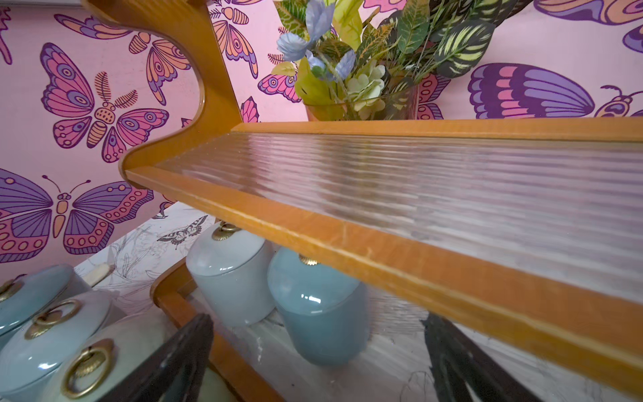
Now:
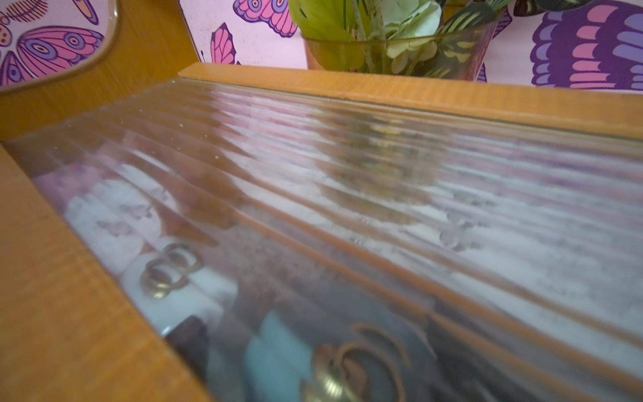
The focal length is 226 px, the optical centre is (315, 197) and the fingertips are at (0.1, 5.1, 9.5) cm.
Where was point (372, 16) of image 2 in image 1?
[343, 89]
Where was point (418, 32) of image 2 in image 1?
[370, 96]
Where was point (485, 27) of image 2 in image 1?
[409, 89]
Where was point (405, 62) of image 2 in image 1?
[369, 112]
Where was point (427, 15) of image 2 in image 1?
[374, 86]
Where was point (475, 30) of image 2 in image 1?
[406, 91]
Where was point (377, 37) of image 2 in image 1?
[347, 100]
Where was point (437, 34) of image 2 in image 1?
[383, 95]
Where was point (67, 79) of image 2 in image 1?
[177, 135]
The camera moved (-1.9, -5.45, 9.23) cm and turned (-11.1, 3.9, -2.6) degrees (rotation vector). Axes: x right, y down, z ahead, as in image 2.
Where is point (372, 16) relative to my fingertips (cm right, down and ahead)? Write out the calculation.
In image 1: (343, 89)
Lens distortion: small
Corrected for the turn = (343, 89) rotated by (11.1, -3.9, 2.6) degrees = (336, 31)
Parallax in x = 336 − 372 = -36 px
Pixels from centre = 336 − 315 = 21 px
Depth = (focal length × move right − pixels from centre × move ahead) ÷ parallax = (226 × (-1.9) − 21 × 9.23) ÷ (-36) = (-429.4 − 193.83) ÷ (-36) = -623.23 ÷ (-36) = 17.3 cm
Right of the camera ≈ 4.3 cm
Down from the camera ≈ -13.0 cm
From the fingertips = (right, down, depth) − fingertips = (4.3, -13.0, 17.3) − (0.1, 5.1, 9.5) = (4.2, -18.1, 7.8) cm
Between the fingers? no
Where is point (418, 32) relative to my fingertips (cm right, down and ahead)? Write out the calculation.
In image 1: (370, 96)
Lens distortion: small
Corrected for the turn = (370, 96) rotated by (11.1, -3.9, 2.6) degrees = (365, 43)
Parallax in x = 365 − 418 = -53 px
Pixels from centre = 365 − 315 = 50 px
Depth = (focal length × move right − pixels from centre × move ahead) ÷ parallax = (226 × (-1.9) − 50 × 9.23) ÷ (-53) = (-429.4 − 461.5) ÷ (-53) = -890.9 ÷ (-53) = 16.8 cm
Right of the camera ≈ 7.7 cm
Down from the camera ≈ -11.4 cm
From the fingertips = (right, down, depth) − fingertips = (7.7, -11.4, 16.8) − (0.1, 5.1, 9.5) = (7.6, -16.5, 7.3) cm
Between the fingers? no
